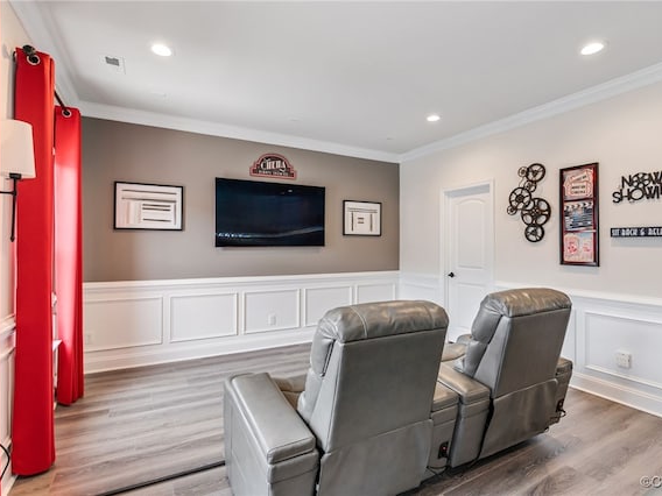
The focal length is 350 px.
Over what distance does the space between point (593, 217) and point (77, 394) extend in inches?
190

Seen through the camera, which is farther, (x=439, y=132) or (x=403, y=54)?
(x=439, y=132)

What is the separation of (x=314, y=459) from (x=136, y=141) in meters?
3.79

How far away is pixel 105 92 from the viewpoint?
11.2ft

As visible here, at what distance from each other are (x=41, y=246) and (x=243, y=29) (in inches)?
72.9

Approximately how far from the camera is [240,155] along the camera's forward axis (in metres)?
4.44

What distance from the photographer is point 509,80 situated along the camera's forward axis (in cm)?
305

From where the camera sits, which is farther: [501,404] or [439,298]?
[439,298]

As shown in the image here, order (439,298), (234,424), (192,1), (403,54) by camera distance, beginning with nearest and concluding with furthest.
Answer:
(234,424) → (192,1) → (403,54) → (439,298)

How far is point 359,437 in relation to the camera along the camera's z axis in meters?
1.52

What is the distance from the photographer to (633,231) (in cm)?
290

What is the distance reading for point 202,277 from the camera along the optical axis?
4.23 meters

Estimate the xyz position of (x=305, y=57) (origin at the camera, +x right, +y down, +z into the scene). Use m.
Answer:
(-0.19, -1.46, 2.72)

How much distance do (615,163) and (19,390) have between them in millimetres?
4672

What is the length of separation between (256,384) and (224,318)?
2652 millimetres

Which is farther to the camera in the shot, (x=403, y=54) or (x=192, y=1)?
(x=403, y=54)

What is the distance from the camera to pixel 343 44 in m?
2.53

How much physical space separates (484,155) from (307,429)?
3.91 m

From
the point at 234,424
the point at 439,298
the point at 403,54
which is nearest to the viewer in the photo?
the point at 234,424

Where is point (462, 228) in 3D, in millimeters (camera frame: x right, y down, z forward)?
(1760, -257, 4692)

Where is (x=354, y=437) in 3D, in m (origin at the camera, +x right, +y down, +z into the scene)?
(0.10, 0.81, 1.50)

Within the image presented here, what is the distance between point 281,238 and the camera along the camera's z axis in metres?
4.67

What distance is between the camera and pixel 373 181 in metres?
5.41
